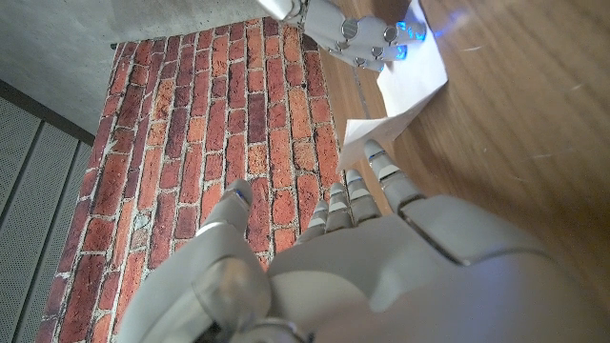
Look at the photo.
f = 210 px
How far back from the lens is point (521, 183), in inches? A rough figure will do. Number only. 4
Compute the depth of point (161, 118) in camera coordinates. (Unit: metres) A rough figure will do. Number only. 0.73
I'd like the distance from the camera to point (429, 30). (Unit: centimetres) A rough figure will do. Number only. 16
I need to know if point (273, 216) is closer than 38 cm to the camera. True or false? false
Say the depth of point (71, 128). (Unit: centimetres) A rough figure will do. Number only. 135
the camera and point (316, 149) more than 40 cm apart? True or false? true
